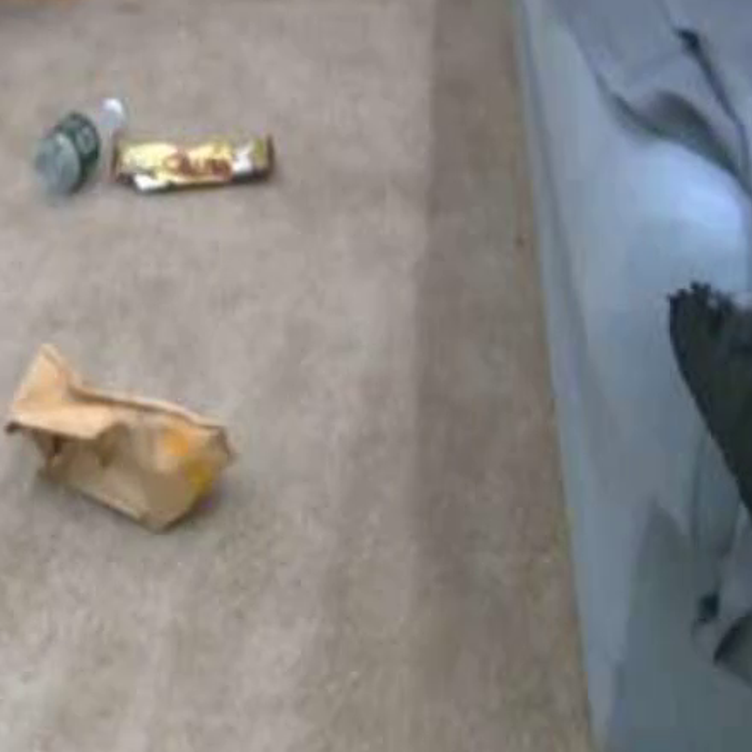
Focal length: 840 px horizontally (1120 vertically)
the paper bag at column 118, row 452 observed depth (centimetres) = 66.3
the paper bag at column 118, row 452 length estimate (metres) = 0.175
